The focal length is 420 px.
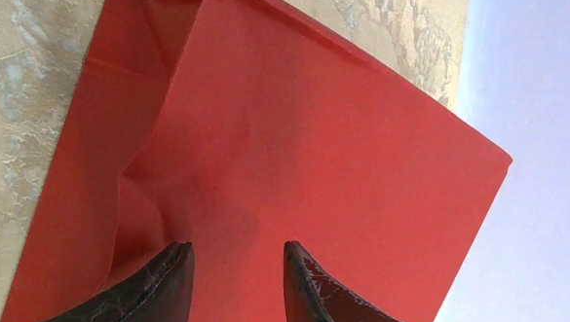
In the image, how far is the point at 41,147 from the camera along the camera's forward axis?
160 mm

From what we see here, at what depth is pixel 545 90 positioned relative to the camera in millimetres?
340

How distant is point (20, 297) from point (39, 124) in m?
0.073

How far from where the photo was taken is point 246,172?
0.165m

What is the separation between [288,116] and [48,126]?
9.6cm

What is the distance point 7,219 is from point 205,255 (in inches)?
3.18

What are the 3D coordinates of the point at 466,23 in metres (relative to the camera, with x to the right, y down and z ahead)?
(0.142, -0.108, 0.343)

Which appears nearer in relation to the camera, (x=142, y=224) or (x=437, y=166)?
(x=142, y=224)

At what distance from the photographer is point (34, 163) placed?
16.0cm

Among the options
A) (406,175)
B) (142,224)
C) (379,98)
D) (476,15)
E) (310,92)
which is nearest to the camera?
(142,224)

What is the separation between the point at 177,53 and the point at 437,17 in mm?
234

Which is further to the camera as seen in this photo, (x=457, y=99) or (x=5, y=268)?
(x=457, y=99)

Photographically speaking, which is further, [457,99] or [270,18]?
[457,99]

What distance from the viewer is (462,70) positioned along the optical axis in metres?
0.364

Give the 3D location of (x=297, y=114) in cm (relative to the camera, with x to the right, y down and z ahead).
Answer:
(0.5, -1.9, 17.4)

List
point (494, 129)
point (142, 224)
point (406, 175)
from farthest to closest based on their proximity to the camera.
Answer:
point (494, 129) → point (406, 175) → point (142, 224)

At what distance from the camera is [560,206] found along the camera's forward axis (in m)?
0.357

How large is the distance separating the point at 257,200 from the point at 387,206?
0.253ft

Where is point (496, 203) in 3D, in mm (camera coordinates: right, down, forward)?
(197, 40, 402)

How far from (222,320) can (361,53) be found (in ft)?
0.426

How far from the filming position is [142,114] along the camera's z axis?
0.157 m

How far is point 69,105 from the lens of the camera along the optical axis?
0.537ft

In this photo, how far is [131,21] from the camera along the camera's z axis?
15.9cm
